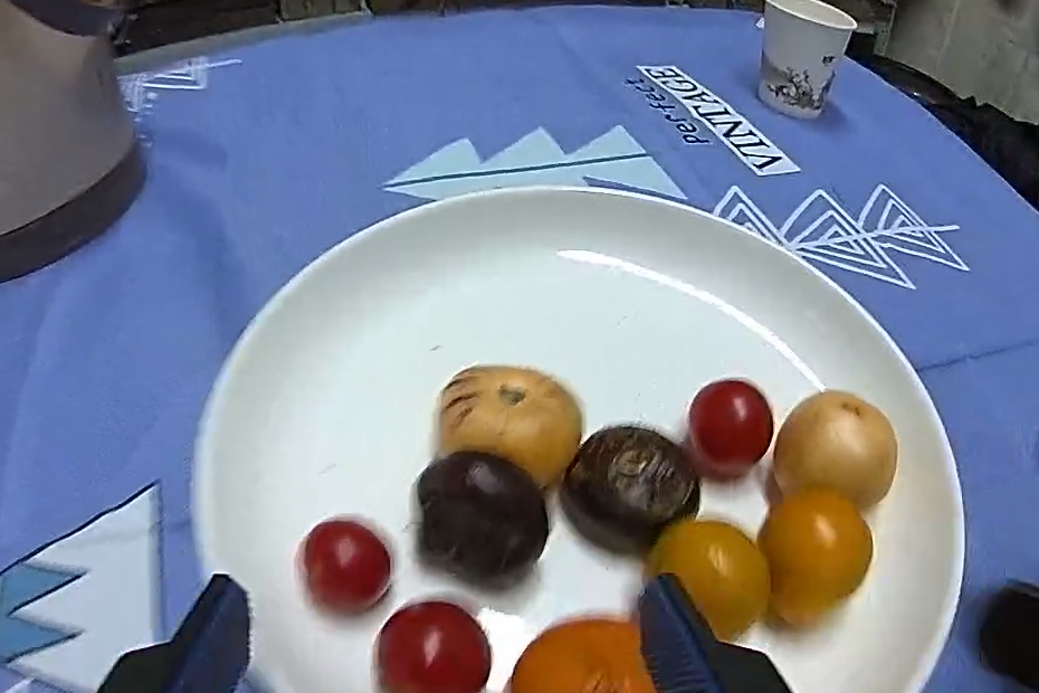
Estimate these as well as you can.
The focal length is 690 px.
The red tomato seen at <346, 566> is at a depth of nineteen centimetres.
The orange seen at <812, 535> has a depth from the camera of eighteen centimetres.
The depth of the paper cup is thirty-eight centimetres.
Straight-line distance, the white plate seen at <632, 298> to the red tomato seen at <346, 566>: seventeen centimetres.
